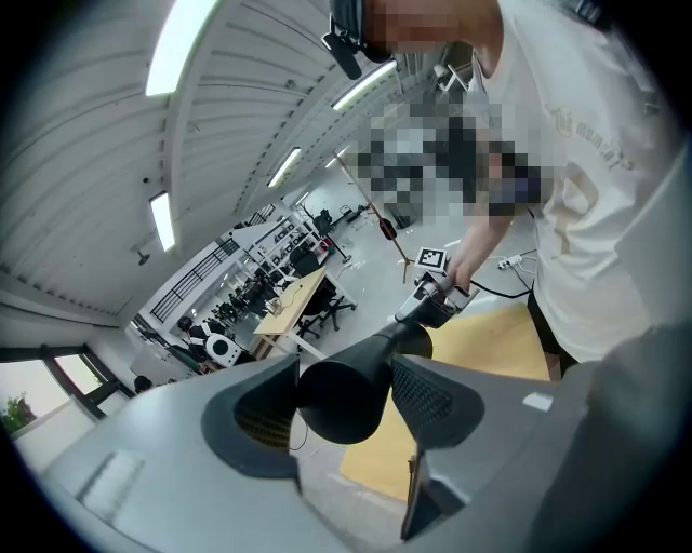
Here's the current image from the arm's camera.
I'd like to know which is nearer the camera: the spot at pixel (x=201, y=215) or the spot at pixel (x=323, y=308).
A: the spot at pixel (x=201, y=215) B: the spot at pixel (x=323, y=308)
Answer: B: the spot at pixel (x=323, y=308)
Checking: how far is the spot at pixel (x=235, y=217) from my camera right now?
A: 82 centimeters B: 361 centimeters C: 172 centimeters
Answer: B: 361 centimeters
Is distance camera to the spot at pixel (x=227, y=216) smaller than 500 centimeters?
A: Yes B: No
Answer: A: Yes
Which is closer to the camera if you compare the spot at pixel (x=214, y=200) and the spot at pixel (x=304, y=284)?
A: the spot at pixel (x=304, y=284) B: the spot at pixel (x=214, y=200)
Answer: A: the spot at pixel (x=304, y=284)
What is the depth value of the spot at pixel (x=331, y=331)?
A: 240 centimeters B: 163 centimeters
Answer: A: 240 centimeters
